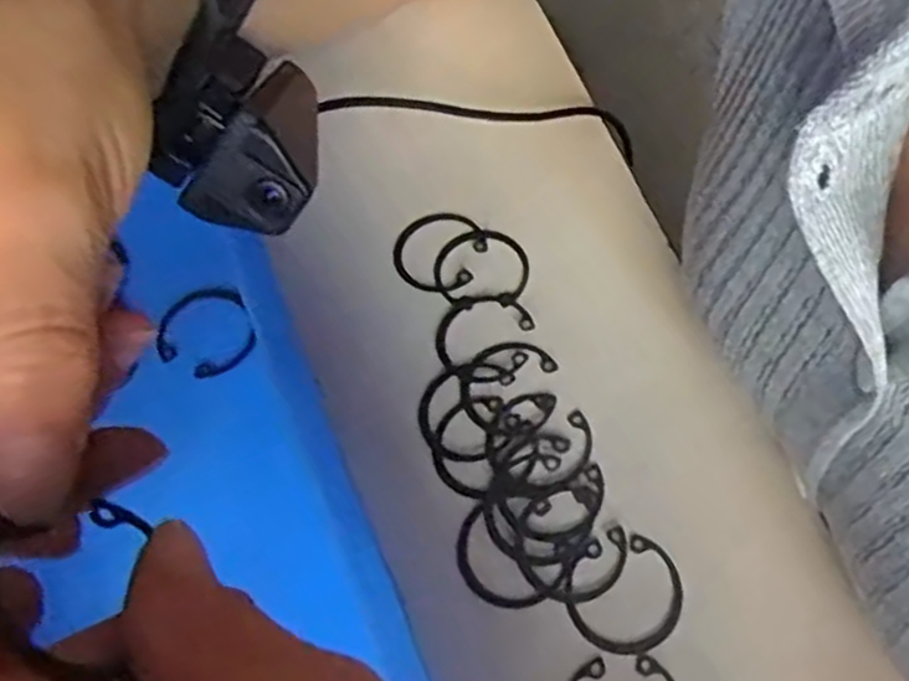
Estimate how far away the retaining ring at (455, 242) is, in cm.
33.1
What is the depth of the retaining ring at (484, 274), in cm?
32.5
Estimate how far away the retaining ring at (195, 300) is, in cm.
31.1
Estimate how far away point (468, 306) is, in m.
0.307
